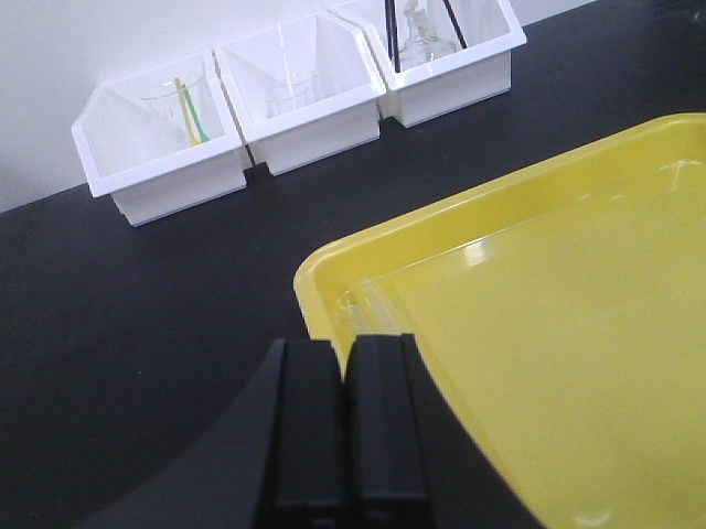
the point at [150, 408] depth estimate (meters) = 0.352
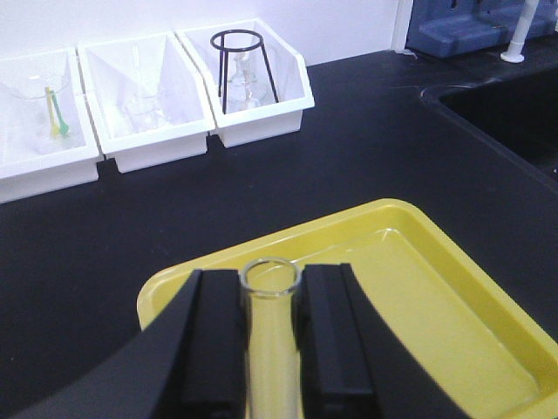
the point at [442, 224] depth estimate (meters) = 0.536
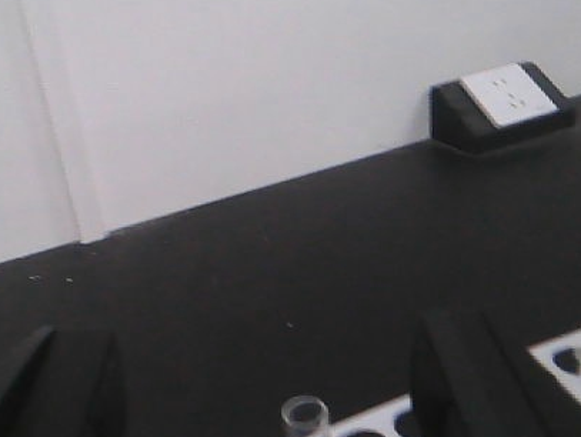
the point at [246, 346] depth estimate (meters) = 0.539
